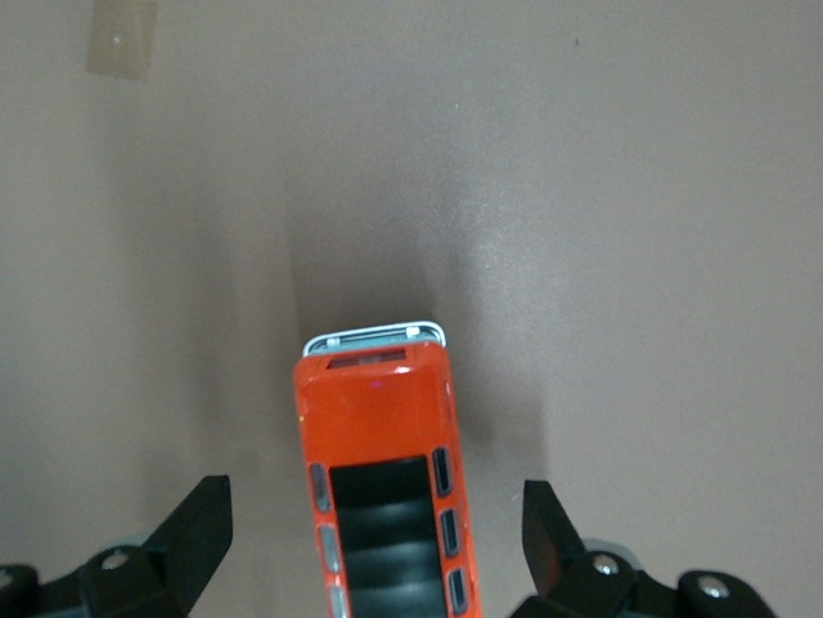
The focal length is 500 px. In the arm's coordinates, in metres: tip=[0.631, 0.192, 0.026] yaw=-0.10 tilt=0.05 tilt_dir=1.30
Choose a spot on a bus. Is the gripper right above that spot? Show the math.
Bus: at (383, 489)
Spot straight below the gripper: (381, 492)
Gap right in the picture ≈ 0.002 m
Gap up in the picture ≈ 0.013 m
Picture right, in the arm's axes = (cos(yaw), sin(yaw)) = (cos(-0.10), sin(-0.10)) = (0.995, -0.100)
Picture up, in the arm's axes = (-sin(yaw), cos(yaw)) = (0.100, 0.995)
Move = gap right × picture right + gap up × picture up = 0.002 × (0.995, -0.100) + 0.013 × (0.100, 0.995) = (0.003, 0.013) m
Target = tip + move = (0.631, 0.192) + (0.003, 0.013) = (0.634, 0.205) m
Length of the move = √(0.003² + 0.013²) = 0.013 m
Lined up (within 0.02 m)? 0.013 < 0.02, so yes
